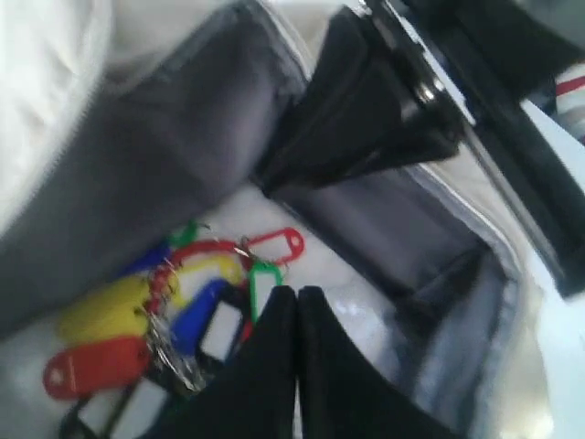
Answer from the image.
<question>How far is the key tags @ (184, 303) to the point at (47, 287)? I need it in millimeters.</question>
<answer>75</answer>
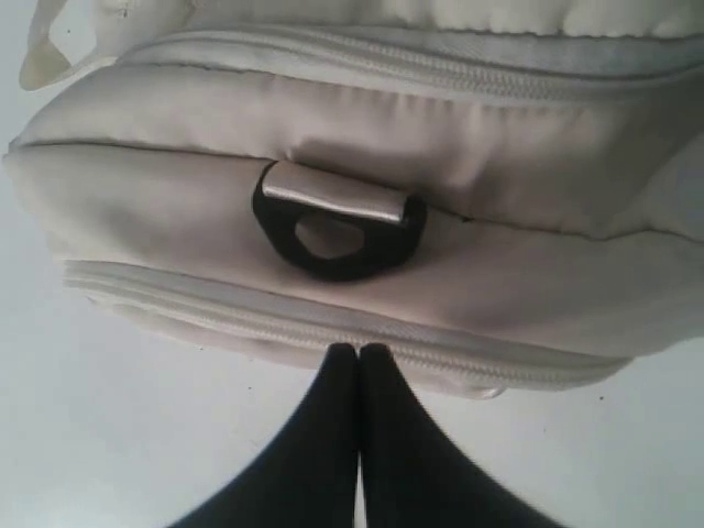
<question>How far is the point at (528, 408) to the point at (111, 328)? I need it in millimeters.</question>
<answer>276</answer>
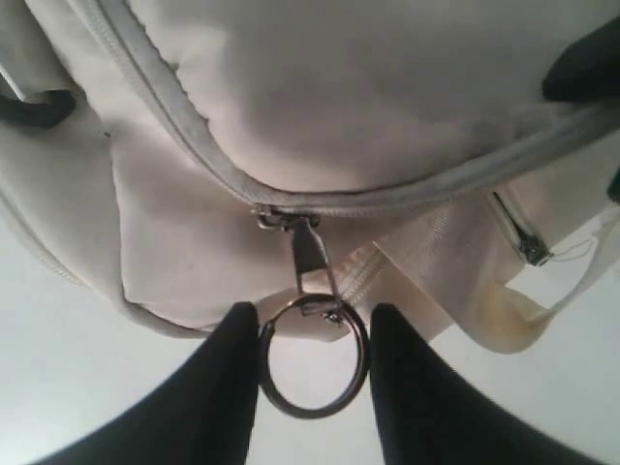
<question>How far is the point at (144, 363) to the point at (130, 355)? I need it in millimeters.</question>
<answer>14</answer>
